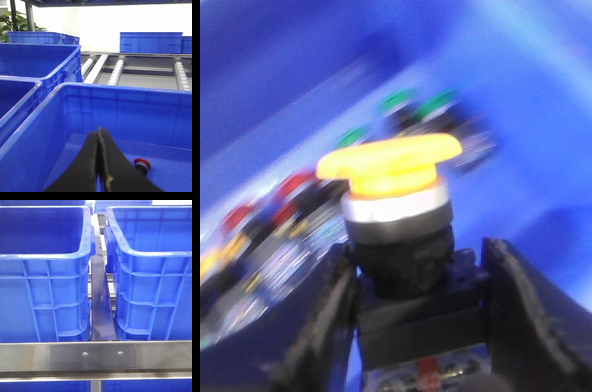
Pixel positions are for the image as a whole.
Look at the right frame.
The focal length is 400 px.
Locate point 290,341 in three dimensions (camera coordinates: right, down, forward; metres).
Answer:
(-0.017, 0.023, 0.066)

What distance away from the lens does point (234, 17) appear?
30.7cm

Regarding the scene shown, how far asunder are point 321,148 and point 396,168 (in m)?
0.335

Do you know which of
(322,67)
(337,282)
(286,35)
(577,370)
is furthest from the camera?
(322,67)

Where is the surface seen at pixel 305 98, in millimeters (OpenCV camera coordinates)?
(-96, -105, 432)

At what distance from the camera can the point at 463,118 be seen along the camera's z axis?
366 millimetres

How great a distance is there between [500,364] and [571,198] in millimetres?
237

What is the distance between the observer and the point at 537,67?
239 mm

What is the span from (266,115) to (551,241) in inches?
11.97

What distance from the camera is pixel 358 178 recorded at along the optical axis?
9.6cm

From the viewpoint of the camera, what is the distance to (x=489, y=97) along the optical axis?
0.302 meters

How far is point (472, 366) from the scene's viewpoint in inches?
3.98

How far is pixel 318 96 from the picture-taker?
0.431 meters

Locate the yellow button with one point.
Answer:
[393,164]

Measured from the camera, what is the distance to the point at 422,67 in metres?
0.366

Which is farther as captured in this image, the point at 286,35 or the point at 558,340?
the point at 286,35

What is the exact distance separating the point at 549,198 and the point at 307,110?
0.260 metres

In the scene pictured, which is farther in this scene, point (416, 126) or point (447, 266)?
point (416, 126)
